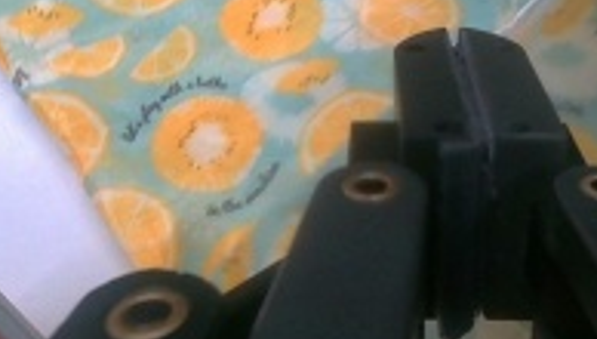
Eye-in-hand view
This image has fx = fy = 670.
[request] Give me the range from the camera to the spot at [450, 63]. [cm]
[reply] 11.0 centimeters.
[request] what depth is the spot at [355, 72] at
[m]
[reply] 0.295 meters.
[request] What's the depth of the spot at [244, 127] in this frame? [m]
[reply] 0.285 meters.
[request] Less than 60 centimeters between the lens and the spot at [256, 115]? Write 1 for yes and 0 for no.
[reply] 1
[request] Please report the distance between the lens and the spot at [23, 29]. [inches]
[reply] 12.3 inches.
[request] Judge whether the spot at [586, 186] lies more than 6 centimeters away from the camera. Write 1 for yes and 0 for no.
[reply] 1
